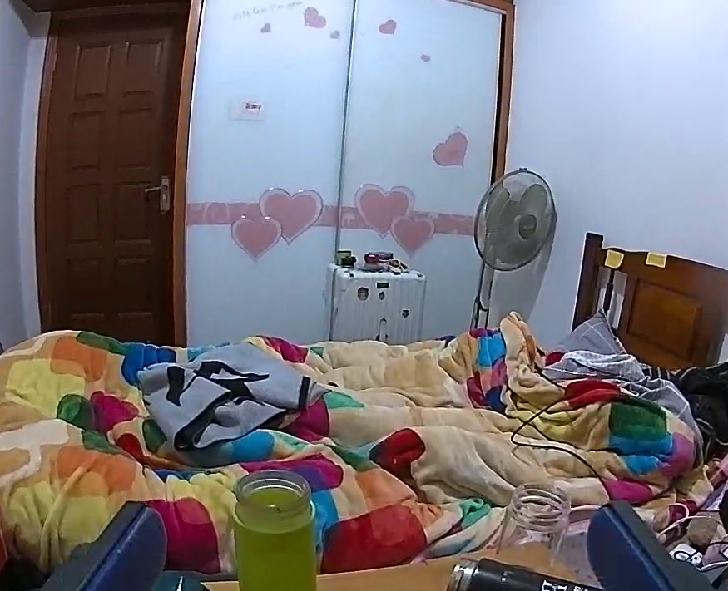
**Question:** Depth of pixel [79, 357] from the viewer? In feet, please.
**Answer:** approximately 3.5 ft

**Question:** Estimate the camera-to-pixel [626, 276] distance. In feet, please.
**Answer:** approximately 5.4 ft

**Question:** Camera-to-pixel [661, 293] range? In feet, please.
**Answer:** approximately 4.9 ft

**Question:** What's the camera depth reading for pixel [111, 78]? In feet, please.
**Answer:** approximately 8.1 ft

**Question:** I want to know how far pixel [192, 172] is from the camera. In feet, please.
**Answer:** approximately 7.2 ft

